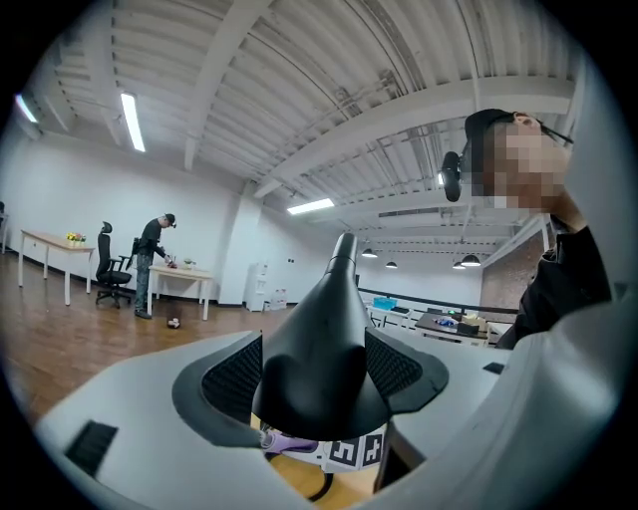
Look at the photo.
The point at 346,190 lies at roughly 296.6 cm from the camera.
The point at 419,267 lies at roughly 466.5 cm from the camera.
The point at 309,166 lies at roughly 197.9 cm from the camera.
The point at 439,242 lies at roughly 421.4 cm from the camera.
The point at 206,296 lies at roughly 211.1 cm from the camera.
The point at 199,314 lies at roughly 213.7 cm from the camera.
